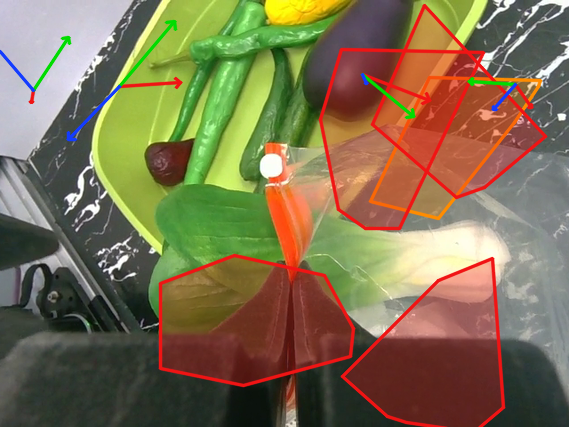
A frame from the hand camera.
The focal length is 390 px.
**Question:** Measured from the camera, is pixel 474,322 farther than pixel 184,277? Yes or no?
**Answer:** Yes.

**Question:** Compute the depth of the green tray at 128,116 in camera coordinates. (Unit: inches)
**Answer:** 16.8 in.

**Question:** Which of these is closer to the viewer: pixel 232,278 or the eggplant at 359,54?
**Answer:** Pixel 232,278.

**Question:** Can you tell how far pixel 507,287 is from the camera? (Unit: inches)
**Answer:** 12.0 in.

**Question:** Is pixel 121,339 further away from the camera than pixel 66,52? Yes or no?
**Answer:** No.

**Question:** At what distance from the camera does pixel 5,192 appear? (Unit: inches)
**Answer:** 23.4 in.

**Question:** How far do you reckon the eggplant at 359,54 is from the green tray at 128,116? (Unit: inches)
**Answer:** 10.2 in.

